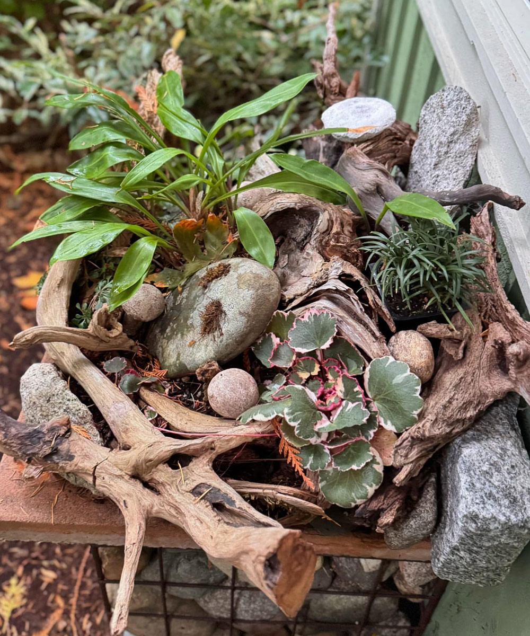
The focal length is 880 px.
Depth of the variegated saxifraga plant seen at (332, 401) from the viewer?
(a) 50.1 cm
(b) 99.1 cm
b
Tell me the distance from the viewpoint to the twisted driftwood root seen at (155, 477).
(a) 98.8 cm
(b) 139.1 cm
a
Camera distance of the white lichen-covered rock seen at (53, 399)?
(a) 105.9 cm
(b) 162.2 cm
a
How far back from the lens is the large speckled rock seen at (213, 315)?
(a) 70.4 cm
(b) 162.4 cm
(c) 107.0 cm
c
